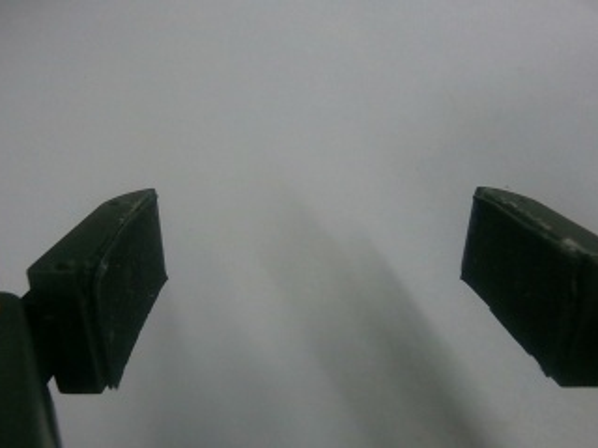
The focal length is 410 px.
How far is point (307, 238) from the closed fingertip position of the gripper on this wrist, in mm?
39

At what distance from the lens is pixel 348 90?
7.14 inches

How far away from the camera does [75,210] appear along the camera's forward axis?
0.171 m

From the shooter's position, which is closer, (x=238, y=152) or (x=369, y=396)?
(x=369, y=396)

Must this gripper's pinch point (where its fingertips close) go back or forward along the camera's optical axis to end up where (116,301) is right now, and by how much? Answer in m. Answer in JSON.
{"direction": "back", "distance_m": 0.037}

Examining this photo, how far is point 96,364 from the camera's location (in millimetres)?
70

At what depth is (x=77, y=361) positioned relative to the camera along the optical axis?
7.0 cm

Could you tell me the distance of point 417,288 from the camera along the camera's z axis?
0.452 ft

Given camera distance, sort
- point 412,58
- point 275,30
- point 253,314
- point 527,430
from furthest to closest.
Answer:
1. point 275,30
2. point 412,58
3. point 253,314
4. point 527,430

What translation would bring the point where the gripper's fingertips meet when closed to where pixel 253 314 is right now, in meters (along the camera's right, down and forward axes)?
(-0.021, 0.025, 0.028)

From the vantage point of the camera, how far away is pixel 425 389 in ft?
0.404

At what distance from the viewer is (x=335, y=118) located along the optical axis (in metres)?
0.175

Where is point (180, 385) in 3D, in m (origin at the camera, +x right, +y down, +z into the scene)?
(-0.039, 0.053, 0.132)

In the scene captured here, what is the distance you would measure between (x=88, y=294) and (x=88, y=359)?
0.040 feet

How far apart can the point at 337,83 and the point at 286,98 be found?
24 mm

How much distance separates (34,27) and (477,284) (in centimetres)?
27.9

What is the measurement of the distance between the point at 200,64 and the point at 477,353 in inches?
6.94

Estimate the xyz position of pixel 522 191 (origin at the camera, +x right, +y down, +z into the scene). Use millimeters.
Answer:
(81, -12, 149)

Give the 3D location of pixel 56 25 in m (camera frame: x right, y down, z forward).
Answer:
(-0.144, -0.118, 0.235)

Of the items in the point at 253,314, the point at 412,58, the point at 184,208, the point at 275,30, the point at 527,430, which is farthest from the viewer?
the point at 275,30

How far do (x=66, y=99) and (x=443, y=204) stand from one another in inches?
7.46

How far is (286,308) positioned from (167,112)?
112mm

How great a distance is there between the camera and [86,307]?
6.7 centimetres

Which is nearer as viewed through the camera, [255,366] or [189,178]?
[255,366]

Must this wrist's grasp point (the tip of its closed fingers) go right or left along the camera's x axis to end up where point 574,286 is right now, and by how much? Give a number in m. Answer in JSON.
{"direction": "right", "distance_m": 0.043}

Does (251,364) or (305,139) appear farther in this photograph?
(305,139)

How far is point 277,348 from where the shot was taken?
0.134 metres
